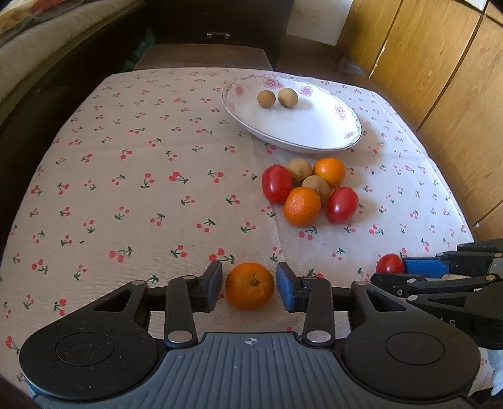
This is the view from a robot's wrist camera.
**Question:** Measure the width of the round red tomato-like fruit at (276, 178) from the image. Answer in a sentence.
**Answer:** That'd be about 2.8 cm.

**Question:** Pick the farther one: the white floral plate or the cloth at (145, 186). Tell me briefly.
**Answer:** Looks like the white floral plate.

**Question:** What's the depth to the orange at (248, 284)? Answer in a sentence.
**Answer:** Its depth is about 13.8 cm.

**Question:** What is the distance between the white floral plate at (322, 124) and the cloth at (145, 186), measured point to point? Tell me briefly.
**Answer:** Looks like 24.6 cm.

**Question:** Say how far the orange at (248, 284) is from the round red tomato-like fruit at (276, 178). Tell me briefly.
**Answer:** Roughly 10.4 cm.

**Question:** how far away is the round red tomato-like fruit at (276, 178) from the camera in this shot
Answer in a sentence.
**Answer:** The round red tomato-like fruit at (276, 178) sits about 20.7 cm away.

